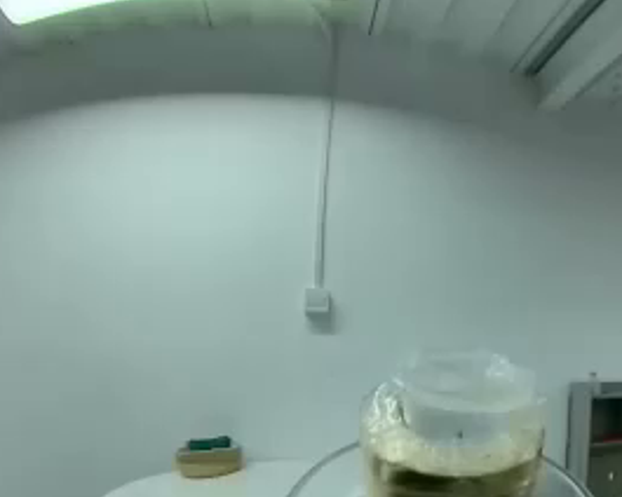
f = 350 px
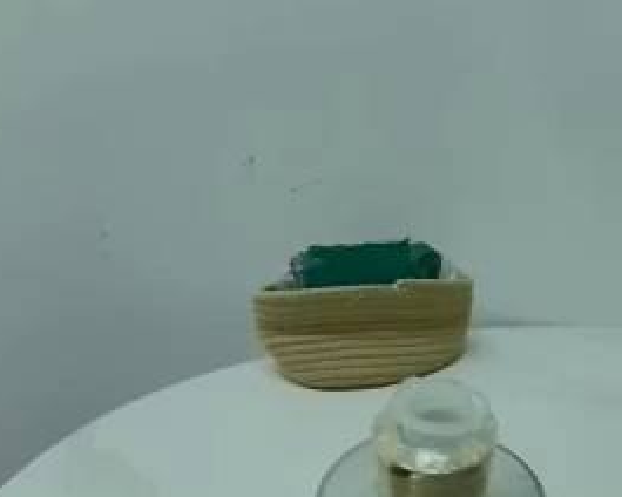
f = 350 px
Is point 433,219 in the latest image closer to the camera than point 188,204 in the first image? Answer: yes
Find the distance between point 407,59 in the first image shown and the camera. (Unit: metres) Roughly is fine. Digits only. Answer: 1.6
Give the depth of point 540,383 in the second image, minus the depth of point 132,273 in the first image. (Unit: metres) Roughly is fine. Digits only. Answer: -1.1
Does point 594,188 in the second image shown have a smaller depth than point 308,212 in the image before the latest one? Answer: yes
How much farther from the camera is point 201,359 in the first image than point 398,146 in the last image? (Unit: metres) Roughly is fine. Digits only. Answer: 0.8
